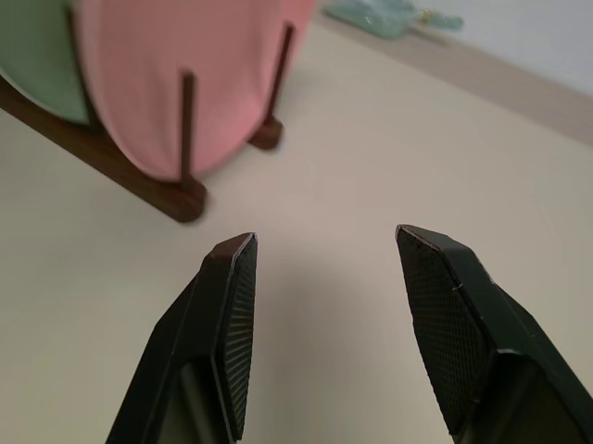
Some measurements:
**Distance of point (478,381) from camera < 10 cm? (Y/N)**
Y.

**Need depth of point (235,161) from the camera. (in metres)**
0.286 m from the camera.

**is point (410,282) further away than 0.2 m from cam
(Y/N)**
N.

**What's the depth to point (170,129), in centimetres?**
I'd estimate 20.3 cm.

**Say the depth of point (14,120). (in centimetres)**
Looks like 26.5 cm.

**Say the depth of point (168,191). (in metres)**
Close to 0.226 m.

